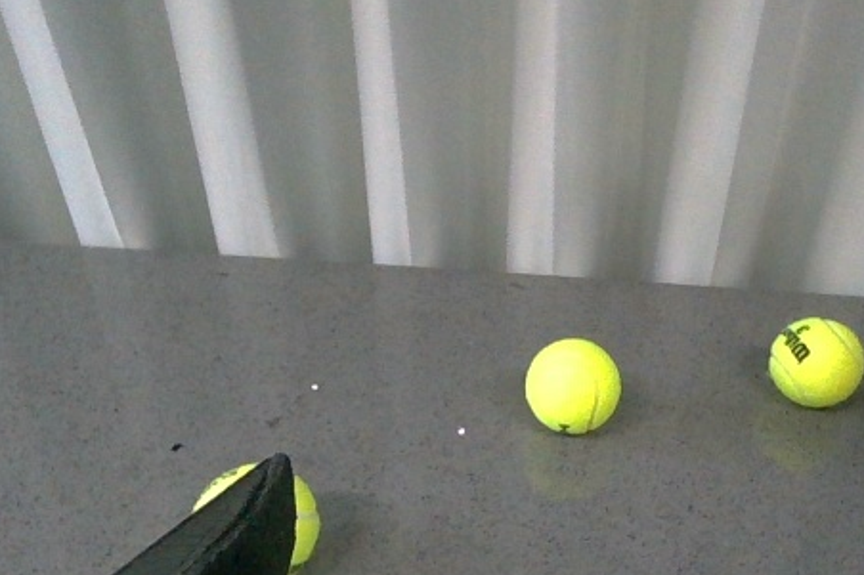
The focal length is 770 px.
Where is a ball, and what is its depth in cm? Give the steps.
Pixel: (572, 373)
Edges: (573, 339), (573, 434)
Span in pixels = 434 − 339 = 95 px
True span ≈ 6.7 cm
Distance from the camera = focal length × true span / span in pixels = 770 × 6.7 / 95 = 54.3 cm
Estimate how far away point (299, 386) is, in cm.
58.7
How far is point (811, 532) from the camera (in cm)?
48.2
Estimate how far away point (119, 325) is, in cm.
65.1
